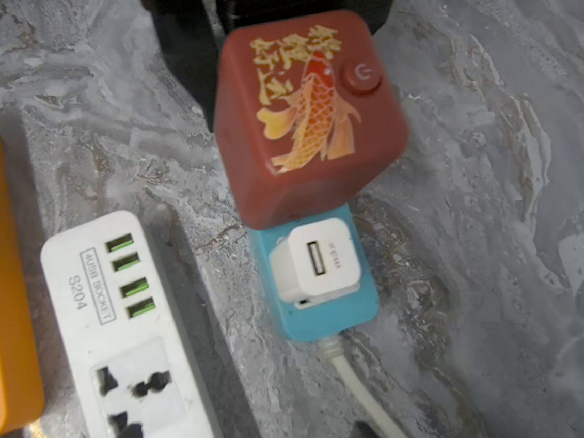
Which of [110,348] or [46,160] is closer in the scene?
[110,348]

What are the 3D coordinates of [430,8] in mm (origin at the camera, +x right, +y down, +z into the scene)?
(96, -139, 274)

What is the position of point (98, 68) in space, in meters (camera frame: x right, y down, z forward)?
(-0.121, -0.086, 0.210)

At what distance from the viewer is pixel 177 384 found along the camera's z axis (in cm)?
14.4

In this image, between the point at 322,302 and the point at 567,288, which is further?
the point at 567,288

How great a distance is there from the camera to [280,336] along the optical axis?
187 millimetres

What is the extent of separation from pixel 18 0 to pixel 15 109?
0.239ft

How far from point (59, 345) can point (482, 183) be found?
265 mm

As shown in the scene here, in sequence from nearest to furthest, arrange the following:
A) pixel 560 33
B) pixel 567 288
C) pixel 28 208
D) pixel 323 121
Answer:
pixel 323 121, pixel 28 208, pixel 567 288, pixel 560 33

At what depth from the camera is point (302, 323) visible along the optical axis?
0.516 ft

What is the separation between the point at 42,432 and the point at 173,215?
0.12 m

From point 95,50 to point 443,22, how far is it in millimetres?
239

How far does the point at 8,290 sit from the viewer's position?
0.16m

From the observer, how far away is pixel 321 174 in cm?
11.9

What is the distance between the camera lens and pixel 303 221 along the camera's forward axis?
0.16 metres

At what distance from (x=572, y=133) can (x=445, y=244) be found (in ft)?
0.40

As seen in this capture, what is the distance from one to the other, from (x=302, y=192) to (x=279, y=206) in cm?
1.1

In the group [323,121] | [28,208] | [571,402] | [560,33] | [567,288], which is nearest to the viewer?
[323,121]

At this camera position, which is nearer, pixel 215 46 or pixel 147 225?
pixel 215 46

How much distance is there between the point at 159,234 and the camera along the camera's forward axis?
19.0 centimetres

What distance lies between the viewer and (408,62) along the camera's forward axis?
256 mm

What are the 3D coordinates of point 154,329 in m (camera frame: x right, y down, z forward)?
(-0.063, 0.047, 0.149)

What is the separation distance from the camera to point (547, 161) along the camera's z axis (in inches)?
9.92
